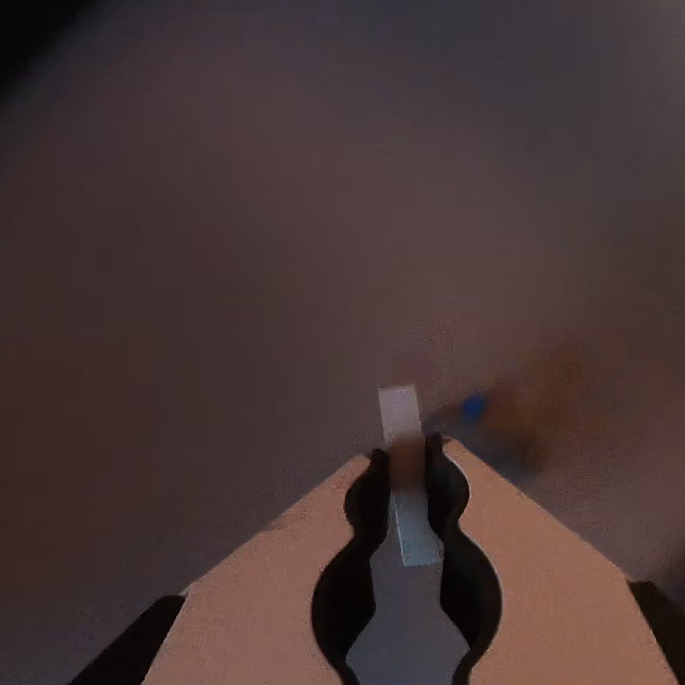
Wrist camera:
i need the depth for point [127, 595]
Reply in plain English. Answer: The z-distance from the camera to point [127, 595] is 17.6 cm.
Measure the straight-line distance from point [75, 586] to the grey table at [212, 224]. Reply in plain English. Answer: As the crow flies, point [75, 586] to the grey table at [212, 224] is 9.9 cm.
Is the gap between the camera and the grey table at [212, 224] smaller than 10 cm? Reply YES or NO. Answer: NO
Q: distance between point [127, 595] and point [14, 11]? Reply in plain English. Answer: The distance separating point [127, 595] and point [14, 11] is roughly 14.0 cm.
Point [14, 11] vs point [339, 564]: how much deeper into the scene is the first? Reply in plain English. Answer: The range offset of point [14, 11] beyond point [339, 564] is 10.1 cm.
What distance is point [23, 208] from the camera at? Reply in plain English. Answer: The camera is separated from point [23, 208] by 20.0 cm.
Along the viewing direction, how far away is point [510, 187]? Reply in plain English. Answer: The distance between the lens and point [510, 187] is 20.2 cm.
